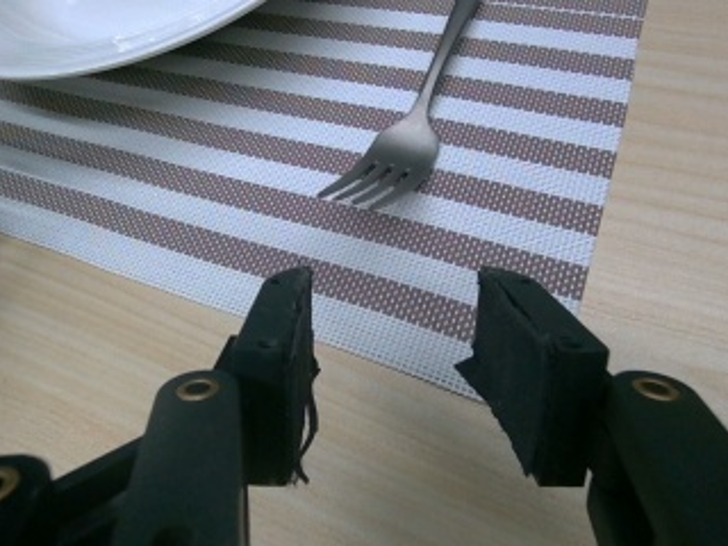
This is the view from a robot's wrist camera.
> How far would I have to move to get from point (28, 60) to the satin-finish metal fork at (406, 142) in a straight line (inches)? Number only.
6
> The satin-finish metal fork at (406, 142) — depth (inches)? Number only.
7
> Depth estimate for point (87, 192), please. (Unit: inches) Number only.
7
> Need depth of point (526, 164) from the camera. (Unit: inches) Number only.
7
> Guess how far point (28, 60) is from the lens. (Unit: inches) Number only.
7
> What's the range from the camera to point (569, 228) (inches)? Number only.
6
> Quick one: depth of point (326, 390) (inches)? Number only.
6
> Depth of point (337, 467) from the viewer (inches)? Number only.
5
